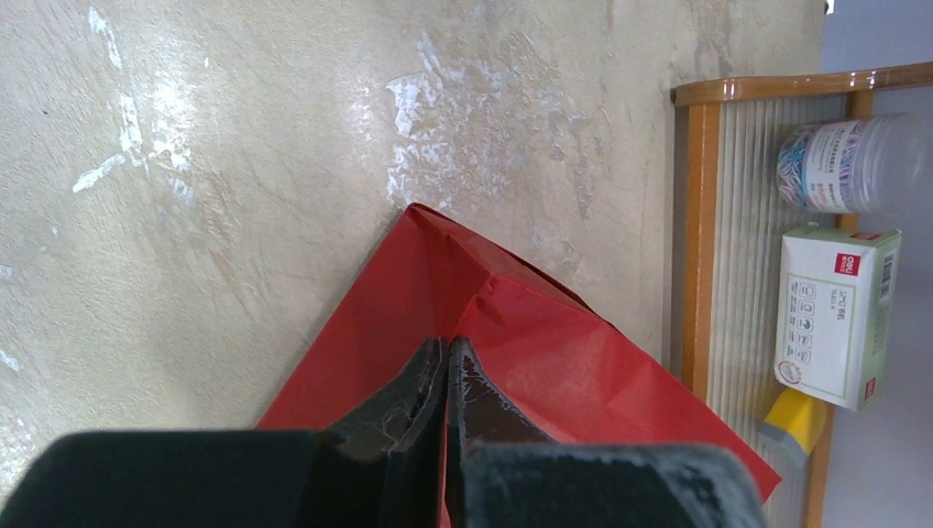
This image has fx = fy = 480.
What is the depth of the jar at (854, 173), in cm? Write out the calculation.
Actual span ≈ 5.5 cm
Endpoints: (854, 119), (854, 213)
Span in pixels = 213 - 119 = 94 px
Depth = focal length * actual span / span in pixels = 480 * 5.5 / 94 = 28.1 cm
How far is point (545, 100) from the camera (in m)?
0.234
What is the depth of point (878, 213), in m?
0.273
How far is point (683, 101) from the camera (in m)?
0.260
